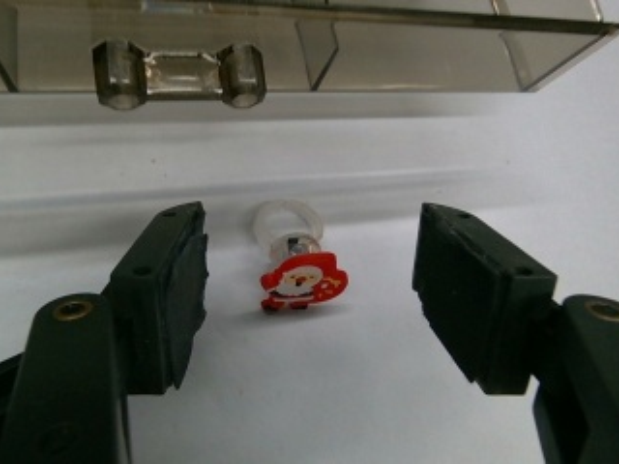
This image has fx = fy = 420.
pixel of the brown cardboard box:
Not visible.
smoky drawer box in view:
Yes.
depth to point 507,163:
167 millimetres.
